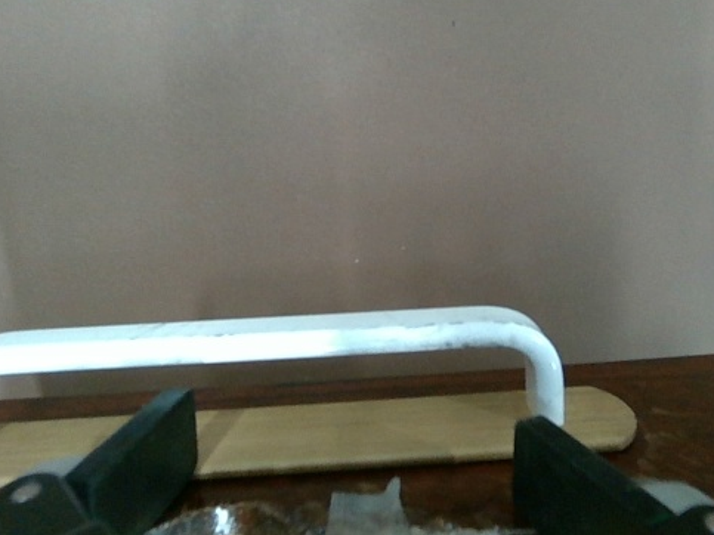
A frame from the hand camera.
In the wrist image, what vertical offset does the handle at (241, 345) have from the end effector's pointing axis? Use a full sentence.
For the arm to point straight at the handle at (241, 345), its up/down shift in the gripper's own frame is 0.9 in up.
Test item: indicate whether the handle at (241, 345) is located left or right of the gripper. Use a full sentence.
The lateral correction needed for the handle at (241, 345) is to the left.
